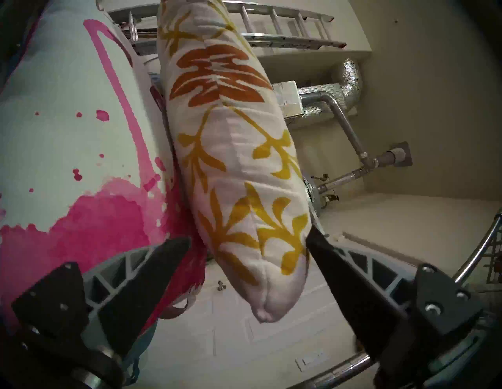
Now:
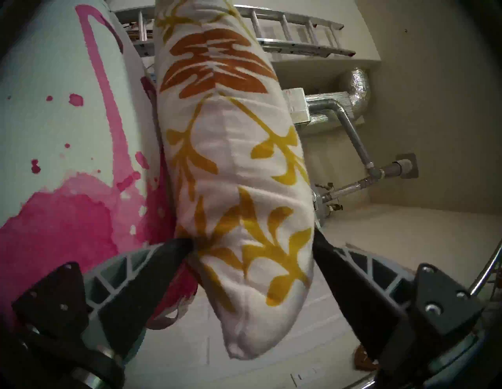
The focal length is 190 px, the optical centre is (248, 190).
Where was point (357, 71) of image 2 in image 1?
[348, 63]
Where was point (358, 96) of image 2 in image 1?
[350, 87]
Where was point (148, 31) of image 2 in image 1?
[138, 31]
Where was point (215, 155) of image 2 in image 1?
[224, 157]
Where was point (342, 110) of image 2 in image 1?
[334, 101]
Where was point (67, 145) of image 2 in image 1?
[101, 155]
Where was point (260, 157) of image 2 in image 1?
[260, 157]
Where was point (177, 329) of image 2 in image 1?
[183, 322]
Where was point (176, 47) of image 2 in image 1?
[182, 61]
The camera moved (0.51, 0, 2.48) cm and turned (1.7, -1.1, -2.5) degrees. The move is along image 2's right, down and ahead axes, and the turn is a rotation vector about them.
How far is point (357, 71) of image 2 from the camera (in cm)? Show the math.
Match in image 1: (348, 63)
Lens distortion: too large to triangulate
Depth ≈ 199.7 cm
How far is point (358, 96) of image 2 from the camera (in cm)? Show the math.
Match in image 1: (350, 87)
Lens distortion: too large to triangulate
Depth ≈ 204.2 cm
